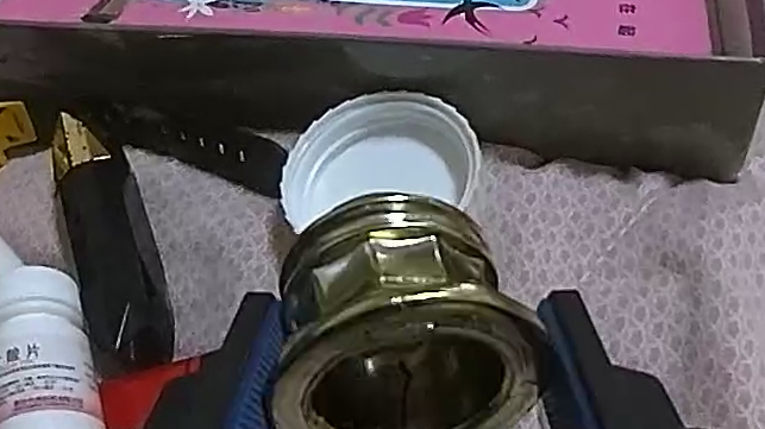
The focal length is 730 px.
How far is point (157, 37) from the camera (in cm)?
20.2
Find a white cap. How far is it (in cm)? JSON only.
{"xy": [382, 155], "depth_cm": 19.1}
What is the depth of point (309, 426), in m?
0.100
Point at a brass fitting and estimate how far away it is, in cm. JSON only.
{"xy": [405, 340], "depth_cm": 9.6}
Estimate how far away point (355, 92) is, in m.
0.199
